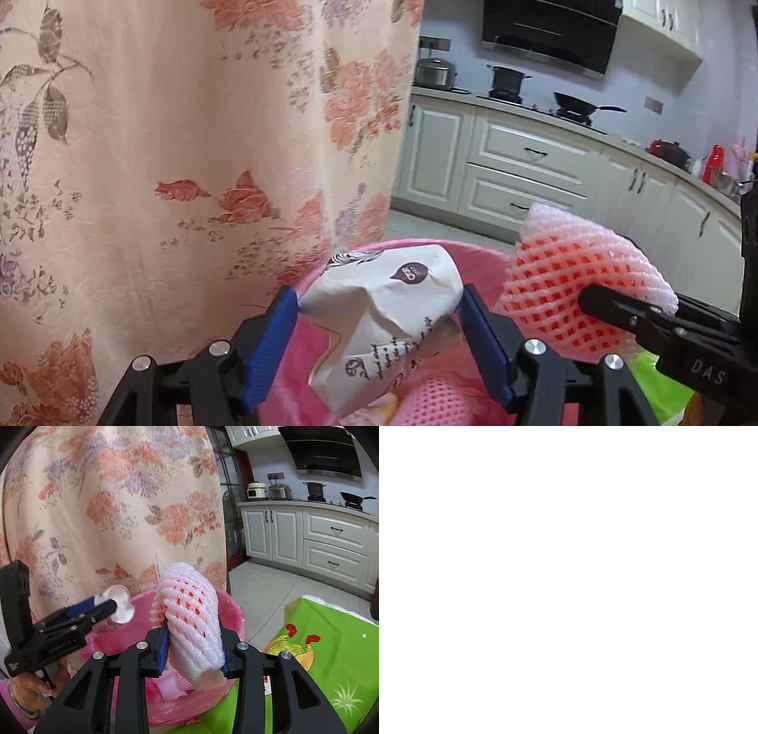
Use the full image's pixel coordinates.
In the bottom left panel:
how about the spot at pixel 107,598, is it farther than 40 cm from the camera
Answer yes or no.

No

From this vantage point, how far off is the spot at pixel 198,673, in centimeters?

Somewhere near 7.8 cm.

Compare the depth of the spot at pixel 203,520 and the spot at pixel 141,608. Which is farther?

Looks like the spot at pixel 203,520.

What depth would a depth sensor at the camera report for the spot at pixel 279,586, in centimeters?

Its depth is about 125.8 cm.

